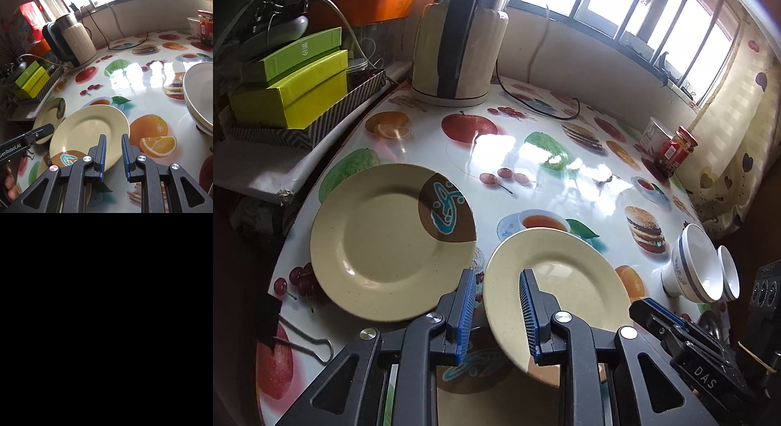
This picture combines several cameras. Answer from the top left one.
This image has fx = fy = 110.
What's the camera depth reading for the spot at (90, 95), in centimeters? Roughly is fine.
Roughly 28 cm from the viewpoint.
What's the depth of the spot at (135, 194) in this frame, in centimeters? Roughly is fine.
11 cm from the camera.
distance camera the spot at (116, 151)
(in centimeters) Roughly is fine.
Looks like 15 cm.
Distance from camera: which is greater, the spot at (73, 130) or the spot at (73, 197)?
That's the spot at (73, 130).
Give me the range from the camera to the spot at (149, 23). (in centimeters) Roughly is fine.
Estimated at 41 cm.
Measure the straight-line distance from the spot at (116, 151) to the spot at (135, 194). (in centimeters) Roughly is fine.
Close to 7 cm.
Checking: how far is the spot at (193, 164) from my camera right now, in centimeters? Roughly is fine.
It's roughly 9 cm from the lens.
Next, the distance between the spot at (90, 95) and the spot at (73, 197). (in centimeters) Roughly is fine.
Roughly 25 cm.
